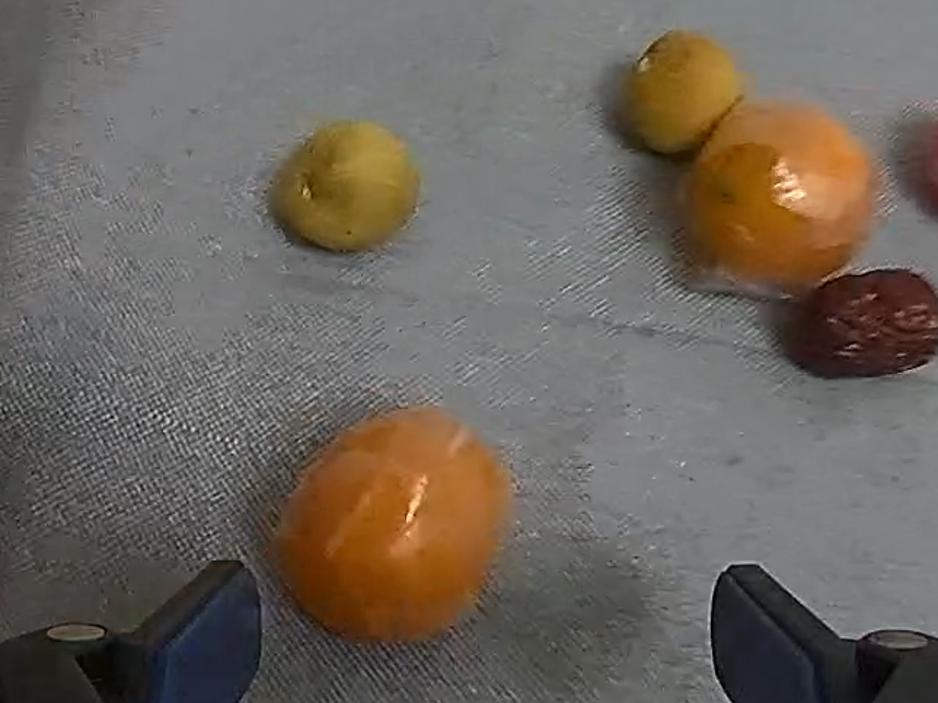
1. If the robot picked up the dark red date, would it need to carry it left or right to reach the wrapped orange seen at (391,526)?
left
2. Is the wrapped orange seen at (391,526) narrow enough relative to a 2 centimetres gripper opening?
nope
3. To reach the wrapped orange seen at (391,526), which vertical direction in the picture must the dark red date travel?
down
